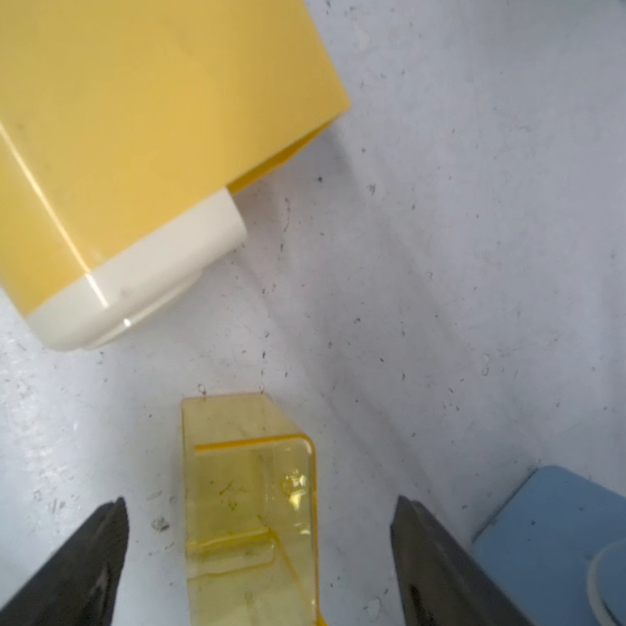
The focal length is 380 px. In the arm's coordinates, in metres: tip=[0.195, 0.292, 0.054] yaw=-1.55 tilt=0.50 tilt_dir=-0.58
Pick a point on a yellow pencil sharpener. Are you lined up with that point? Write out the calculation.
Yellow pencil sharpener: pixel (96, 135)
Spot straight below the gripper: (229, 458)
Gap right in the image ~ -0.035 m
Gap up in the image ~ 0.082 m
Image right, in the arm's axes = (cos(yaw), sin(yaw)) = (cos(-1.55), sin(-1.55)) = (0.021, -1.000)
Image up, in the arm's axes = (-sin(yaw), cos(yaw)) = (1.000, 0.021)
Move = gap right * image right + gap up * image up = -0.035 * (0.021, -1.000) + 0.082 * (1.000, 0.021) = (0.081, 0.037) m
Target = tip + move = (0.195, 0.292) + (0.081, 0.037) = (0.276, 0.329) m
Distance to move = sqrt(0.081**2 + 0.037**2) = 0.089 m
Lined up (within 0.02 m)? 0.089 >= 0.02, so no
